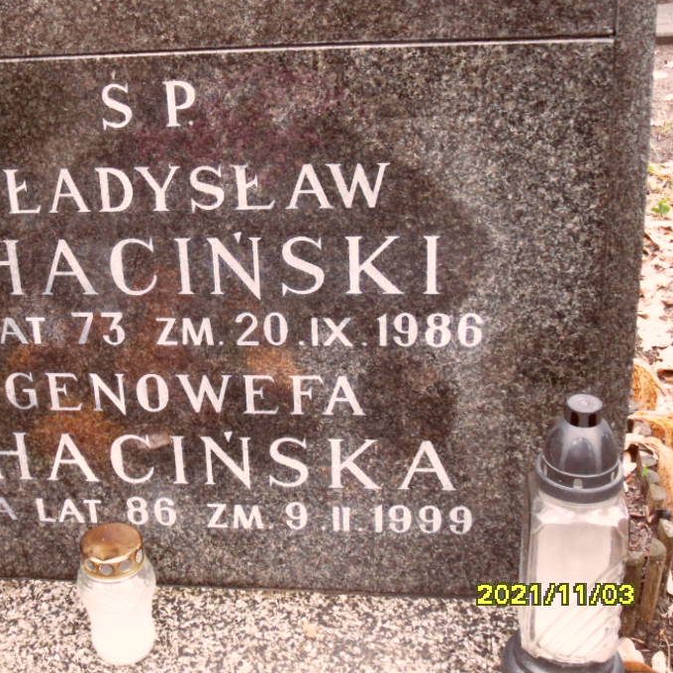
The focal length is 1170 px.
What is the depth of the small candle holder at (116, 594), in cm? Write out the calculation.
Endpoints: (117, 522), (116, 666)
Actual size ≈ 13.2 cm
Size in the image = √((117 − 116)² + (666 − 522)²) = 144 px
Depth = focal length × actual size ÷ size in the image = 1170 × 13.2 ÷ 144 = 107.2 cm
